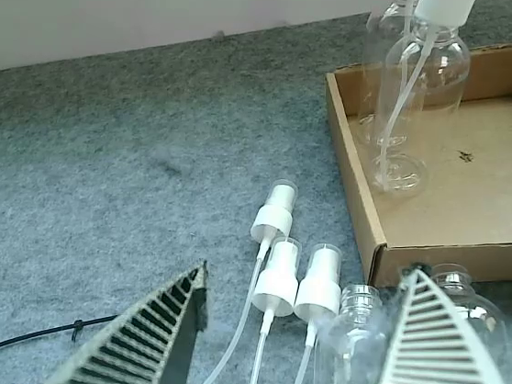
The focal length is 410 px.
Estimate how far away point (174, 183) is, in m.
0.304
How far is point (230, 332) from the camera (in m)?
0.226
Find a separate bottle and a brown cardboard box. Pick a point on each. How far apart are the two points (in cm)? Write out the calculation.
Separate bottle: pixel (425, 72), depth ≈ 20.7 cm
Brown cardboard box: pixel (458, 222), depth ≈ 24.4 cm
Difference in the image plane ≈ 8.4 cm
Depth difference = 24.4 - 20.7 = 3.7 cm
Straight-line distance = √(difference in the image plane² + depth difference²) = √(8.4² + 3.7²) = 9.2 cm
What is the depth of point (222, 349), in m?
0.221
